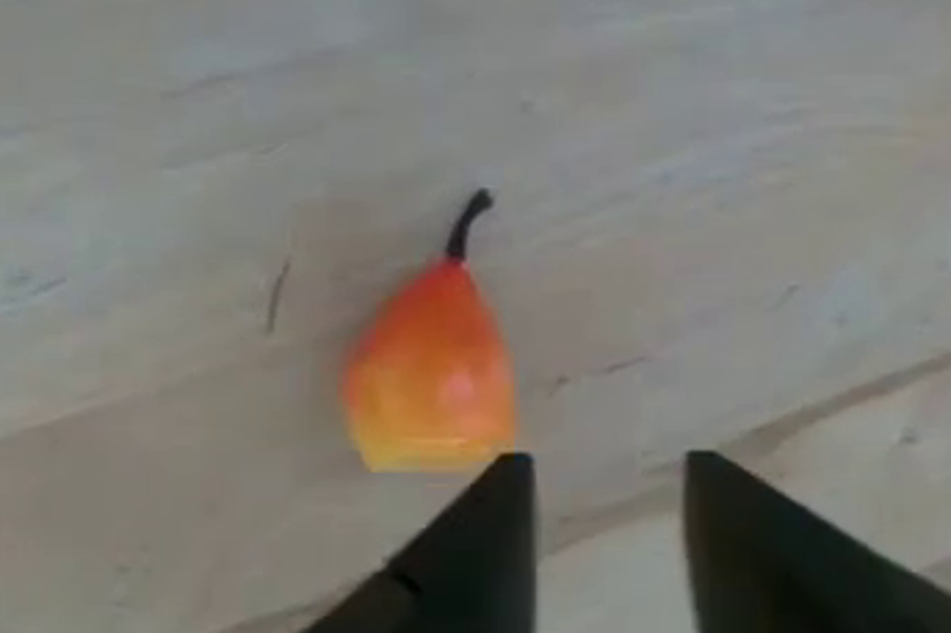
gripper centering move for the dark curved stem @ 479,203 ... left: 1.8 cm, up: 2.1 cm
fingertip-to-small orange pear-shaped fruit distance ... 4.3 cm
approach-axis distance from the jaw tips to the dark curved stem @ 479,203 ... 6.6 cm
